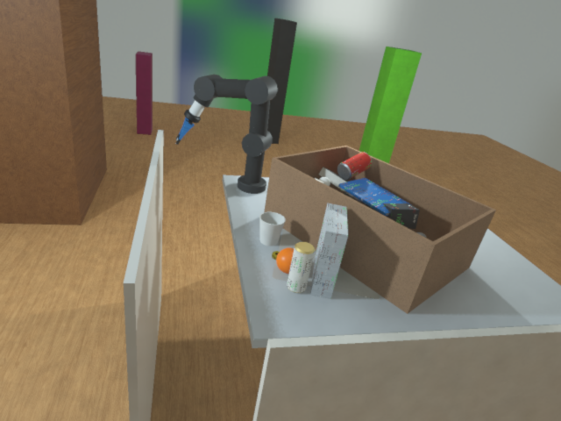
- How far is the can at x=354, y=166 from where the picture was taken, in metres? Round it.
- 1.4m.
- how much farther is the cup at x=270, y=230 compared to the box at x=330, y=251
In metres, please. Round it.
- 0.2m.
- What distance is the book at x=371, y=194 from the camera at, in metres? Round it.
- 1.3m.
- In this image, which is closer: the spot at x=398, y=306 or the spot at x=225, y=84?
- The spot at x=398, y=306.
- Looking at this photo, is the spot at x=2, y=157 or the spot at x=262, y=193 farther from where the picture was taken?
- The spot at x=2, y=157.
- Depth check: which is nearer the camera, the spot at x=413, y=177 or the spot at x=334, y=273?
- The spot at x=334, y=273.
